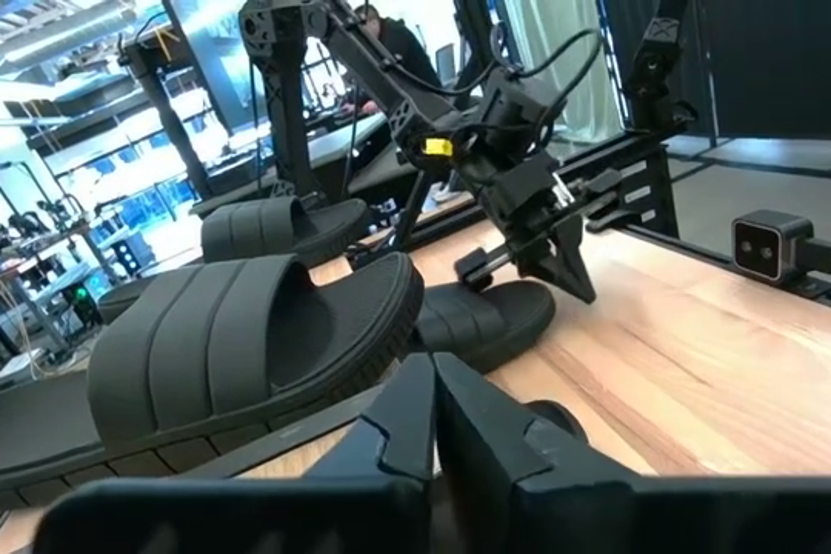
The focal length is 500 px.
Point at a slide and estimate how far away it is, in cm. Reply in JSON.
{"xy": [240, 347], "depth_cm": 19.4}
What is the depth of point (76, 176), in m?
4.70
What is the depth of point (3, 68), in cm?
443.2
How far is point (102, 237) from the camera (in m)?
4.77
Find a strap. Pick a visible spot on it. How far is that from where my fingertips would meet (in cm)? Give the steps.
Where the fingertips would meet: at (425, 369), depth ≈ 11.0 cm
Strap: at (246, 230), depth ≈ 37.9 cm
Forward = object depth - fingertip depth = 37.9 - 11.0 = 26.9 cm
Right of the fingertips ≈ -11.1 cm
Down from the fingertips ≈ -5.9 cm
Distance = √(forward² + right² + down²) = √(26.9² + (-11.1)² + (-5.9)²) = 29.7 cm
